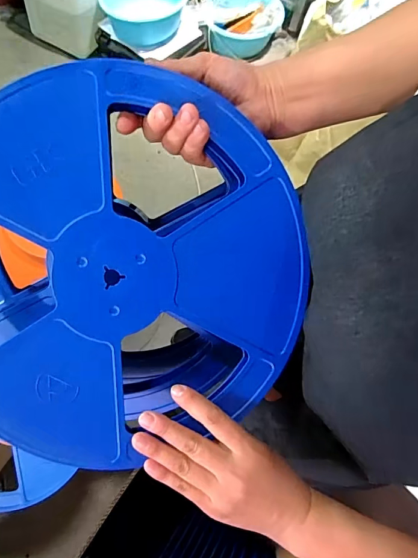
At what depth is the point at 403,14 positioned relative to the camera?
0.370 metres

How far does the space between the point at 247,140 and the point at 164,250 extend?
110 millimetres

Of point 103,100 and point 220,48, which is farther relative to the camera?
point 220,48

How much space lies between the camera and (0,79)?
161.7 cm

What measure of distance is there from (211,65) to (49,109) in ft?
0.450

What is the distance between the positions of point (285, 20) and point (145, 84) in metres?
1.796

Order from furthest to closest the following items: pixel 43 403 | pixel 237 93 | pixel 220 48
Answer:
1. pixel 220 48
2. pixel 237 93
3. pixel 43 403

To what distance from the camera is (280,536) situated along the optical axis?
320 mm

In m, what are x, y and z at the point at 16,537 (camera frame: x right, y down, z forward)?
(-0.550, 0.738, 0.936)

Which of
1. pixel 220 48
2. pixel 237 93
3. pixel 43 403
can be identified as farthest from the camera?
pixel 220 48

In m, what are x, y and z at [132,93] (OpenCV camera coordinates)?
(-0.067, -0.141, 0.314)

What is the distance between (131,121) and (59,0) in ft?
5.249

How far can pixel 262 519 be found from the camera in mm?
314

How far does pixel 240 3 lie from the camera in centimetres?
179.8

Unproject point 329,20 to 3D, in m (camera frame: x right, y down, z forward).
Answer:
(0.269, -0.626, 1.124)

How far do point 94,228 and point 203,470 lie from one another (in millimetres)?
218

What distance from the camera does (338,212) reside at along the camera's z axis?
0.290 metres

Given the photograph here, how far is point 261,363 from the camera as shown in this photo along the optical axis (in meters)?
0.343

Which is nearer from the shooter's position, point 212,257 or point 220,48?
point 212,257

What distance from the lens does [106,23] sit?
157.2 cm

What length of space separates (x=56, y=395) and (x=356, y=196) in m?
0.269

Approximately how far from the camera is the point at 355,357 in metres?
0.262

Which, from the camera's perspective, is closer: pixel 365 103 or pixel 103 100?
pixel 103 100
